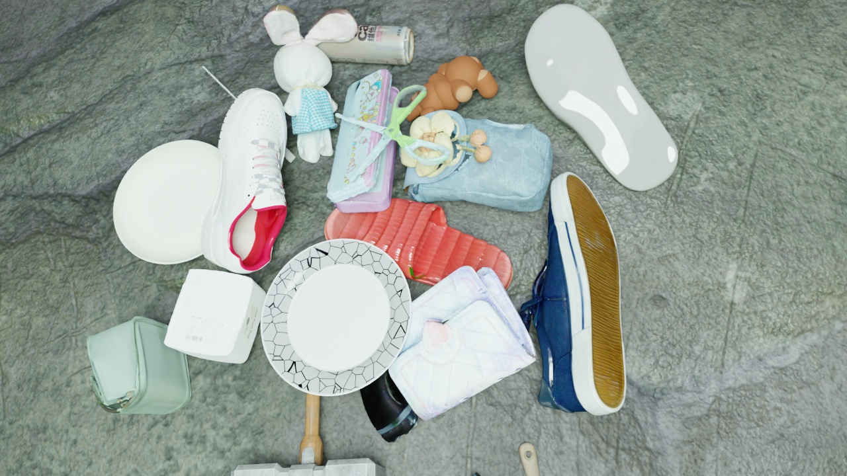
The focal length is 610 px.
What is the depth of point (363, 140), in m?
0.770
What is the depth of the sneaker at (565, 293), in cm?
73.3
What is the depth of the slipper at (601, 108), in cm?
80.5
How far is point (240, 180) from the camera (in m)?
0.723
